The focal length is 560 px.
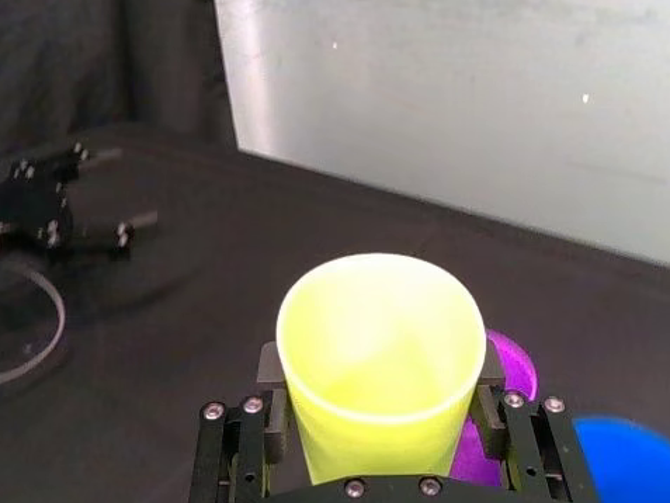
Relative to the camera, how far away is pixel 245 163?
27.04 inches

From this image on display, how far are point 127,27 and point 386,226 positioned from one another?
56.1cm

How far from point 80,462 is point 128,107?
67.4 centimetres

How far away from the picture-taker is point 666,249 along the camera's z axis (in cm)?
69.9

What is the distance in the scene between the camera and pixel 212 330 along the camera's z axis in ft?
1.386

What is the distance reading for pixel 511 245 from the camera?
48.8 cm

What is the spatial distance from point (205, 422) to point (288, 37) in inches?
35.19

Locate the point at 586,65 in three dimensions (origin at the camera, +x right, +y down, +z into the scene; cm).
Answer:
(30.3, -22.5, 65.7)

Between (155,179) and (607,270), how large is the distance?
499 mm

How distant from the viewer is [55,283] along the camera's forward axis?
49.2 centimetres

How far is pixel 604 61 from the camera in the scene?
642 millimetres

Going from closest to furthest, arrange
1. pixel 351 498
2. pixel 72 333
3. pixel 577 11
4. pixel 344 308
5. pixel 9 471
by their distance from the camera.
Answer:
pixel 351 498, pixel 344 308, pixel 9 471, pixel 72 333, pixel 577 11

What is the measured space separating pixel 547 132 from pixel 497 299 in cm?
38.9

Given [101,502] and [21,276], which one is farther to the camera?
[21,276]

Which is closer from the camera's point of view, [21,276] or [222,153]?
[21,276]

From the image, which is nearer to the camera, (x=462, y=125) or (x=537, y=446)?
(x=537, y=446)

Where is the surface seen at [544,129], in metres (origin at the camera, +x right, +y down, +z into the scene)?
(0.278, -0.161, 0.727)

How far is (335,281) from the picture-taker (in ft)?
0.597

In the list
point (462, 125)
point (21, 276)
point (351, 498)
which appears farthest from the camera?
point (462, 125)

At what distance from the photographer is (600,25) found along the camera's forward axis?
62.8 centimetres

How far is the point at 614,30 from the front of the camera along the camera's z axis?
620mm

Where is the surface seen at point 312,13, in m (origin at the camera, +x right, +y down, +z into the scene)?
(-0.036, -0.385, 0.888)

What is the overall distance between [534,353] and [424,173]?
1.802ft
